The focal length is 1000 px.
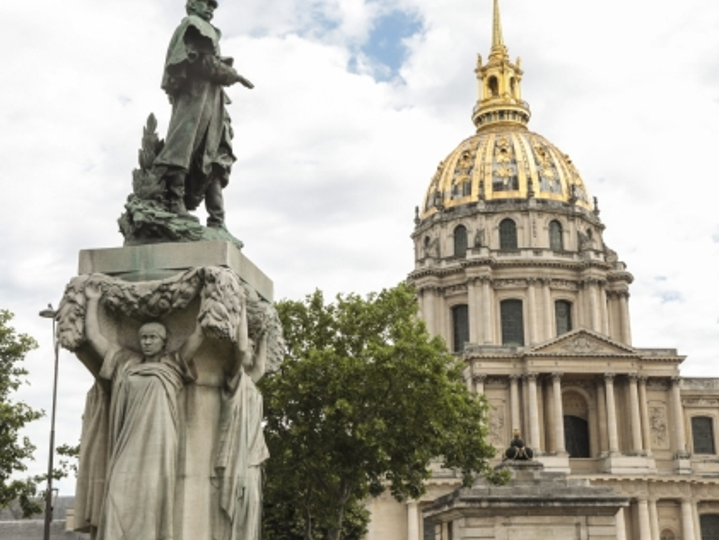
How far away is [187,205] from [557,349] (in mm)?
68212

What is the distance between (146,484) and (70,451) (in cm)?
2748

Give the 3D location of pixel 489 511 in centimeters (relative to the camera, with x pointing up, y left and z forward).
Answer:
(-626, -336, 2593)

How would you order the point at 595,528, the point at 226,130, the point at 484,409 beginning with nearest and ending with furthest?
the point at 226,130
the point at 595,528
the point at 484,409

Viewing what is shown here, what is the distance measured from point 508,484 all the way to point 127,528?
21.5 meters

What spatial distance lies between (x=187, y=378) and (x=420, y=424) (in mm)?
22786

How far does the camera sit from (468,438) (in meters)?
31.9

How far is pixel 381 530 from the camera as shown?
71.0 metres

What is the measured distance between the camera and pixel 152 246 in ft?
25.2

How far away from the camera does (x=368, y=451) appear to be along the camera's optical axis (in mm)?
28999

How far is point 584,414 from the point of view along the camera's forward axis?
7687 cm

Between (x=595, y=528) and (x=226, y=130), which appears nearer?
(x=226, y=130)

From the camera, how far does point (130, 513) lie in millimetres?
6949

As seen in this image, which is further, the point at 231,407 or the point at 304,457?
the point at 304,457

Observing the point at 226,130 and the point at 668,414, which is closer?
the point at 226,130

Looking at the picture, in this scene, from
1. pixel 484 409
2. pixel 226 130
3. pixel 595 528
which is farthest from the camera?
pixel 484 409

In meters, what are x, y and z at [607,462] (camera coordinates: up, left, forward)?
(-14.02, -18.06, 72.91)

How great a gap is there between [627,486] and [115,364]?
69.0 meters

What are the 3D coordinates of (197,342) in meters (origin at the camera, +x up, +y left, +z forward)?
(-0.53, 1.18, 7.29)

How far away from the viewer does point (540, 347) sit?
243 feet

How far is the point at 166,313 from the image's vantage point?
24.3 ft

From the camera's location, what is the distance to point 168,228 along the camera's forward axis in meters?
7.89

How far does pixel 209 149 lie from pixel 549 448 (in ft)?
225
